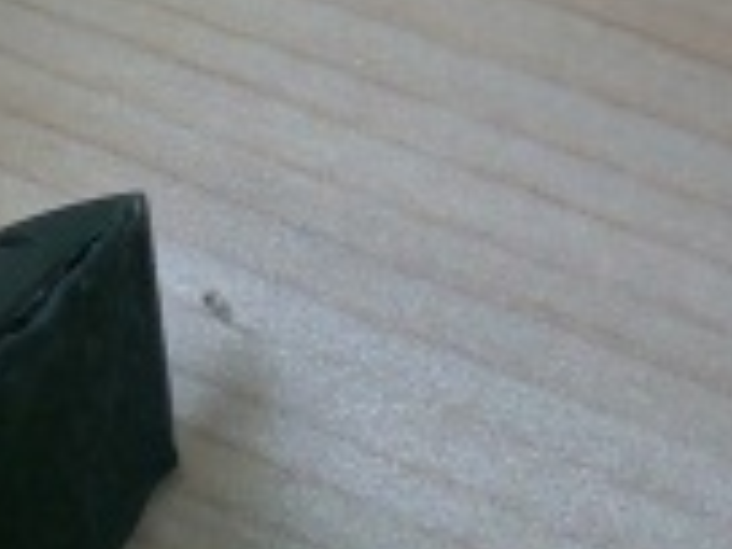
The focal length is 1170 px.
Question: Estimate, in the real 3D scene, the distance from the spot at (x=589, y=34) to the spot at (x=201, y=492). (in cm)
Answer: about 6cm

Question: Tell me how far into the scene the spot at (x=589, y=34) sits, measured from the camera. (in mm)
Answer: about 114mm

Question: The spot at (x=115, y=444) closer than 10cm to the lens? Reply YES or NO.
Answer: YES

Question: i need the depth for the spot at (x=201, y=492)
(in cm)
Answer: about 10cm

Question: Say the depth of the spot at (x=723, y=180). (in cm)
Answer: about 11cm

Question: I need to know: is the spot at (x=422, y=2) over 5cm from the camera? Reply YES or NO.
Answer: YES

